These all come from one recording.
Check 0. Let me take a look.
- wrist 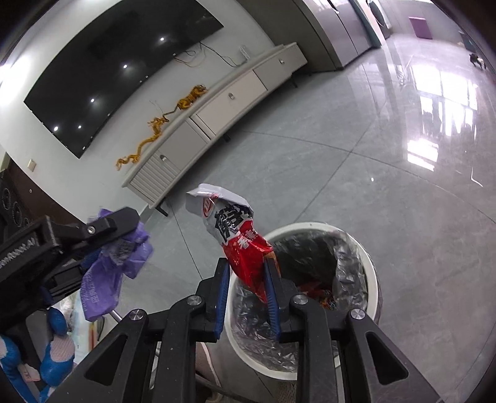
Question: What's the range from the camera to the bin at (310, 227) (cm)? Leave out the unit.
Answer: 30.0

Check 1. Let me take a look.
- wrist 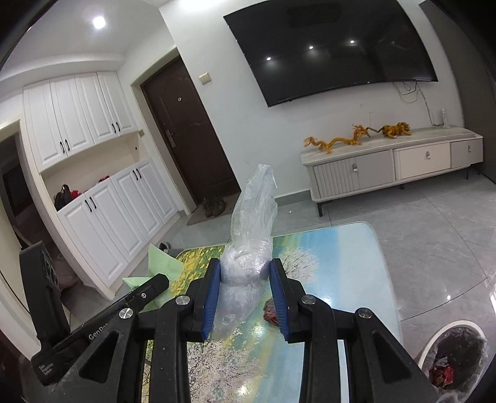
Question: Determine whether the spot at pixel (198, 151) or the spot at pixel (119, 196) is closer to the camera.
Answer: spot at pixel (119, 196)

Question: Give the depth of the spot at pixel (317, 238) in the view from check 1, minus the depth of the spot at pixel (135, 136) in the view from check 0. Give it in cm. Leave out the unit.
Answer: -77.9

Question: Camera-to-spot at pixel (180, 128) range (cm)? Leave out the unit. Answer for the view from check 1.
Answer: 214.2

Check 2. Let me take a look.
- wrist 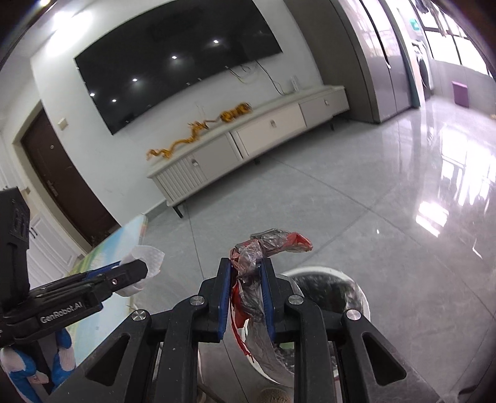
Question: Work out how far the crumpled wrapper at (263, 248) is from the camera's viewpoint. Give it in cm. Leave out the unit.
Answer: 12.9

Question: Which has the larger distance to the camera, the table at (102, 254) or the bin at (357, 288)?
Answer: table

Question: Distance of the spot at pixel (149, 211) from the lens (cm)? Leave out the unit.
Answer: 157.3

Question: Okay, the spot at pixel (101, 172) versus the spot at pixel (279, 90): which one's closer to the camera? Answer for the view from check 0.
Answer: spot at pixel (101, 172)

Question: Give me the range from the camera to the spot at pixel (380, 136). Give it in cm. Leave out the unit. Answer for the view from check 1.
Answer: 104.2

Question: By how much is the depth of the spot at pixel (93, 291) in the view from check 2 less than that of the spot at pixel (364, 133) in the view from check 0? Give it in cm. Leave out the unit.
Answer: 58.6

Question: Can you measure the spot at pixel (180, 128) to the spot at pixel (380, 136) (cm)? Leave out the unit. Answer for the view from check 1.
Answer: 217.5

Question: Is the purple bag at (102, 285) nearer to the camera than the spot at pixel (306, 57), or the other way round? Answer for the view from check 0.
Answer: purple bag at (102, 285)

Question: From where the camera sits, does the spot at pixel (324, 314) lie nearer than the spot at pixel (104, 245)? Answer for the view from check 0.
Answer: Yes

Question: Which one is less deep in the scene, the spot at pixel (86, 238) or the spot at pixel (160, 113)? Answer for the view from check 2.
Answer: spot at pixel (160, 113)

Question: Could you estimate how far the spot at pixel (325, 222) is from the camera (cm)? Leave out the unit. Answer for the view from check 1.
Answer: 119.9

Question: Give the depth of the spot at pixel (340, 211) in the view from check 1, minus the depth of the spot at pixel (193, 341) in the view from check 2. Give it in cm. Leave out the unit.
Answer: 117.2

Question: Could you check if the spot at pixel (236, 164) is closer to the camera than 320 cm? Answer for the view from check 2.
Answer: Yes

